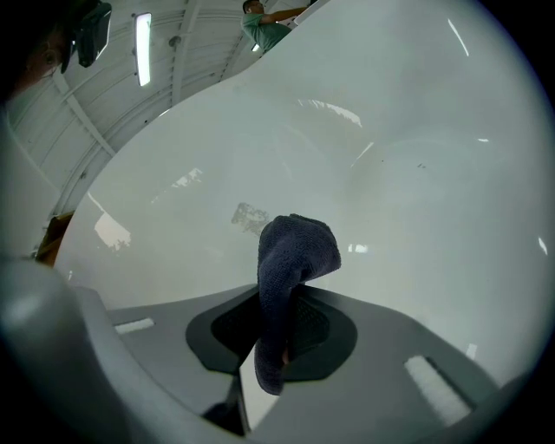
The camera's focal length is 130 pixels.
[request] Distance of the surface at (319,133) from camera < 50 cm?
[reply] Yes
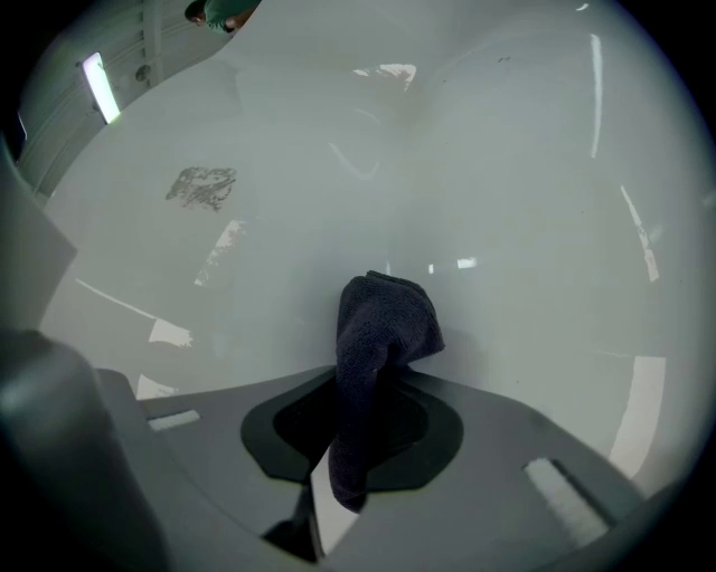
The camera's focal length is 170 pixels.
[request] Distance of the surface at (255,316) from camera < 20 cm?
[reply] Yes
